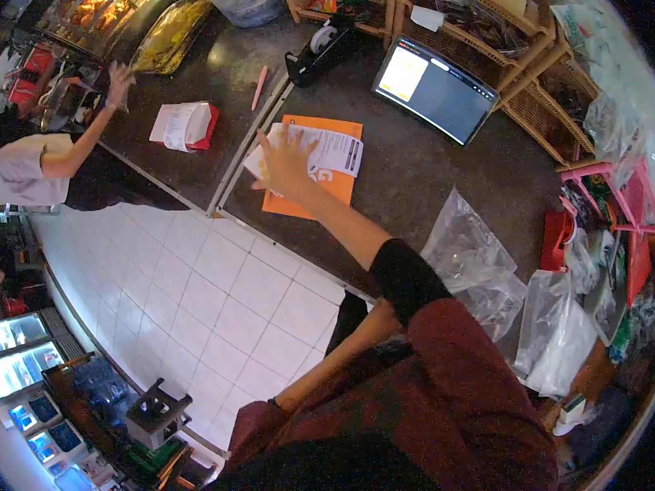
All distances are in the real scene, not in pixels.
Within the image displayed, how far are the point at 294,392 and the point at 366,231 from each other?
10.87 inches

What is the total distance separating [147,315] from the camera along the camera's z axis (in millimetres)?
1562

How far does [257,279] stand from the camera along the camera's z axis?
143.5cm

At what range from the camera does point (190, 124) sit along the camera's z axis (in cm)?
48.0

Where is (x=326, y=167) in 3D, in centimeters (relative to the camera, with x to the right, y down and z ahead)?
(-0.1, -15.5, 48.7)

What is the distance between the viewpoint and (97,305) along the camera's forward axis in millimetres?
1658

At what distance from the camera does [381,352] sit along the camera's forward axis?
0.325 meters

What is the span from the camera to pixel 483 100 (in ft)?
1.303

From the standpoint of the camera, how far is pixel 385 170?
1.714 feet

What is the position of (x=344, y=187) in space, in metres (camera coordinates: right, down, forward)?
(0.033, -0.115, 0.487)

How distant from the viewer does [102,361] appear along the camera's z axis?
64.55 inches

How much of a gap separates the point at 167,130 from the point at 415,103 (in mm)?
599

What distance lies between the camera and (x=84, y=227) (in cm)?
150.1

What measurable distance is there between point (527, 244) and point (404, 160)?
1.268ft

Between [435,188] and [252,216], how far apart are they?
0.416 meters

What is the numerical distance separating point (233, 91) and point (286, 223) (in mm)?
392

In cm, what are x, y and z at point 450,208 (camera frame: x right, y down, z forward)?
(26.5, -7.7, 48.8)

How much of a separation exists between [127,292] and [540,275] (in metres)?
2.503
